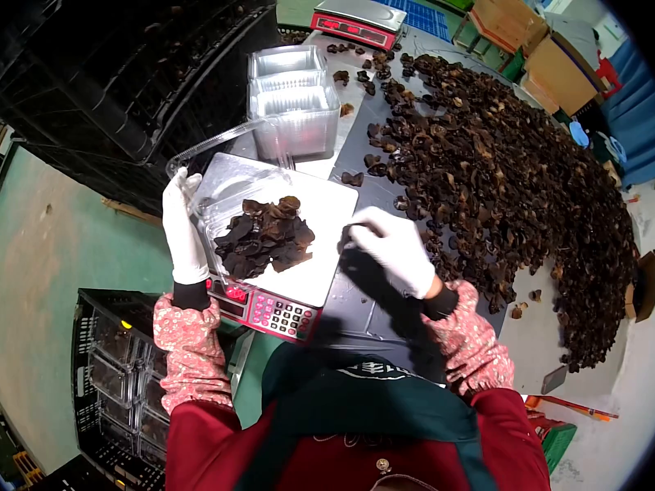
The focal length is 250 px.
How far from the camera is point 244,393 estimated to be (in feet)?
3.736

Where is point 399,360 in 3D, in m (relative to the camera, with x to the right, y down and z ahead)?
(0.158, 0.247, 0.488)

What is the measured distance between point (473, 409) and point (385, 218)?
26.8cm

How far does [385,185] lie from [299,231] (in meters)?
0.272

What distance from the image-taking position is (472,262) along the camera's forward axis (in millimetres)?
524

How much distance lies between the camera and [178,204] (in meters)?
0.271

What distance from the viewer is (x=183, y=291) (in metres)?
0.292

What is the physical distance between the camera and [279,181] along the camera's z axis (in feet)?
1.440

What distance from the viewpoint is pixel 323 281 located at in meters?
0.418

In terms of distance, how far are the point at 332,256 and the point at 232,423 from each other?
1.008 feet

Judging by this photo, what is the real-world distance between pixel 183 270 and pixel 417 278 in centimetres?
30.4

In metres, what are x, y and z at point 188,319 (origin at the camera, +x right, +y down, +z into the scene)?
(-0.180, 0.095, 0.278)

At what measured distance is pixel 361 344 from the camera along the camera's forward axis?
501 mm

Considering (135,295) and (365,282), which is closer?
(365,282)

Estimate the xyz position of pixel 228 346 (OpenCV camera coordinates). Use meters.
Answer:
(-0.279, 0.287, 0.630)

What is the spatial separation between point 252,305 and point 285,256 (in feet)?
0.449

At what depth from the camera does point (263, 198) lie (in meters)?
0.433

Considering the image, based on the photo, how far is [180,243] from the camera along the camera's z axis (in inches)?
11.06

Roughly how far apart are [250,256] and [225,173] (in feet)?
0.589
